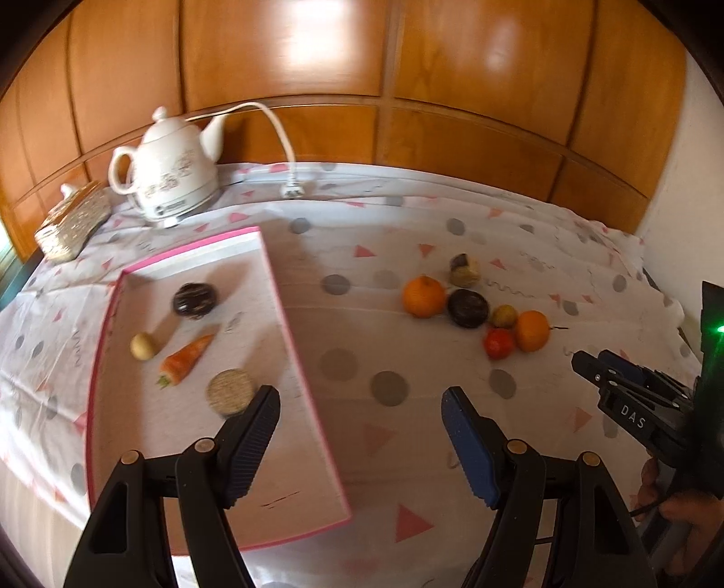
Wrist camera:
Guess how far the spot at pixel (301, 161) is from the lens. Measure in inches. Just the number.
17.7
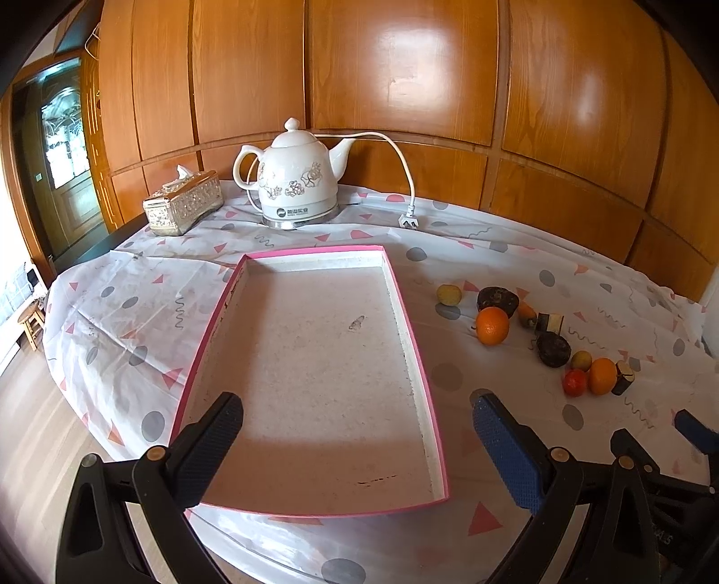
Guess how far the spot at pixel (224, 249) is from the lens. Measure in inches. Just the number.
16.3
